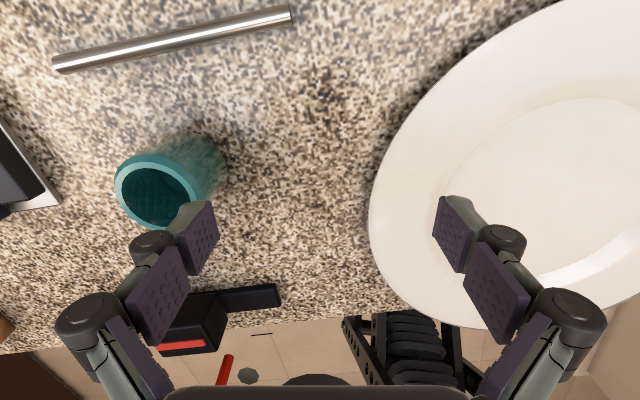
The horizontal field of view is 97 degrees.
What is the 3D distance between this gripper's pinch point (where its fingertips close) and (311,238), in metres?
0.134

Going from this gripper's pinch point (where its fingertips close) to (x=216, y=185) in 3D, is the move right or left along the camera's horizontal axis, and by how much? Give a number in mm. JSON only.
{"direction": "left", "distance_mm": 79}

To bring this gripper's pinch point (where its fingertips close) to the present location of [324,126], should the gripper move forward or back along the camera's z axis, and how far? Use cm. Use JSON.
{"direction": "forward", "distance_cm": 7.8}

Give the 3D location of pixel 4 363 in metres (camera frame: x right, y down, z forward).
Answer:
(-1.916, 0.993, 1.733)

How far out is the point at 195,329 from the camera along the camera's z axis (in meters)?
0.261

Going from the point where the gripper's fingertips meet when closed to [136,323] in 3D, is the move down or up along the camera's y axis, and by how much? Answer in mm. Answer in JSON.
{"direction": "down", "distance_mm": 30}

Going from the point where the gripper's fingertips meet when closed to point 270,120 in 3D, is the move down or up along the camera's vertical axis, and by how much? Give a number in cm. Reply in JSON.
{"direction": "up", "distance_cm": 6.8}

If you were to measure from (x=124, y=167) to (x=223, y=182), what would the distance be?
6.8 centimetres

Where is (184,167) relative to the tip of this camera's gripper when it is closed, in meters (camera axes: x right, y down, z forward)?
(-0.087, -0.029, 0.039)

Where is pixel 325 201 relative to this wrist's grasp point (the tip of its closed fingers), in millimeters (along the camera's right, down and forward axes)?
(3, -7, 110)

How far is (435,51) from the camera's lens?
0.628 ft

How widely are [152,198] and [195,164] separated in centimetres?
5.3

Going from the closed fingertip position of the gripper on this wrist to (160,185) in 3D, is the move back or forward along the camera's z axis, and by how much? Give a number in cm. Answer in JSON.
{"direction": "forward", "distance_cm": 8.6}

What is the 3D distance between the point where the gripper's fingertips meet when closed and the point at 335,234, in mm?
131

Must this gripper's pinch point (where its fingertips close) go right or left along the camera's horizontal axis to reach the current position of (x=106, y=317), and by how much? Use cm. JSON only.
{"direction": "left", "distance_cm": 6.1}

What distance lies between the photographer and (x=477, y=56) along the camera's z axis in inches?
6.96

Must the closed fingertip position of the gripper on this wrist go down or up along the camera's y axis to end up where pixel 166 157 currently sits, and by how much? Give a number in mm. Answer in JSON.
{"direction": "up", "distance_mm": 34}

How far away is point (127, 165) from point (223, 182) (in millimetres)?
68

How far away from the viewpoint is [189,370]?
1.974 meters

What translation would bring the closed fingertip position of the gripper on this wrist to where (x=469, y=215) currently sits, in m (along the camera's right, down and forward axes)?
(0.058, -0.002, -0.024)
